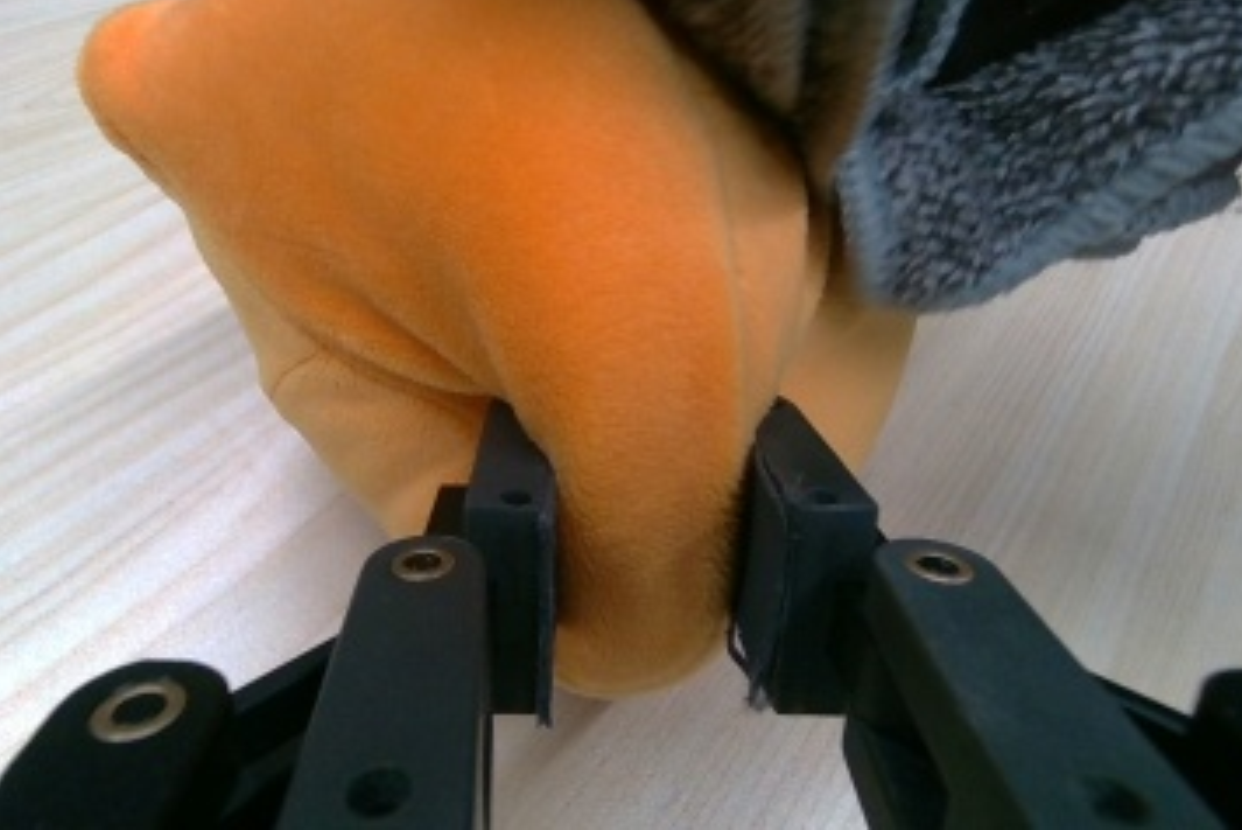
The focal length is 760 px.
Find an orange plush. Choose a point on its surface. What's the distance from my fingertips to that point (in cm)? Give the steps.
Where the fingertips would meet: pixel (635, 460), depth ≈ 11.4 cm
Orange plush: pixel (505, 218), depth ≈ 8.8 cm
Ahead = object depth − fingertip depth = 8.8 − 11.4 = -2.6 cm
Right of the fingertips ≈ -1.7 cm
Down from the fingertips ≈ -3.0 cm
Distance = √(ahead² + right² + down²) = √((-2.6)² + (-1.7)² + (-3.0)²) = 4.3 cm
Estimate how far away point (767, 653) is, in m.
0.082
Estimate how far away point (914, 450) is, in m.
0.190
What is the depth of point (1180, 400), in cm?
21.3
